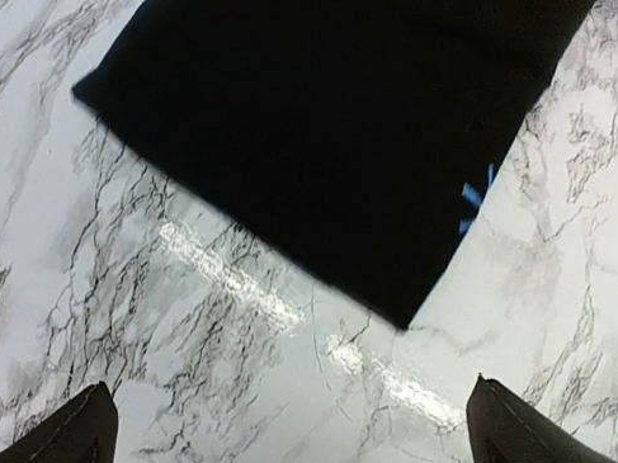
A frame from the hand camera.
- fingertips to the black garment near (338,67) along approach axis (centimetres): 18.2
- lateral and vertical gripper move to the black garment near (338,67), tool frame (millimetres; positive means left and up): -27, 53
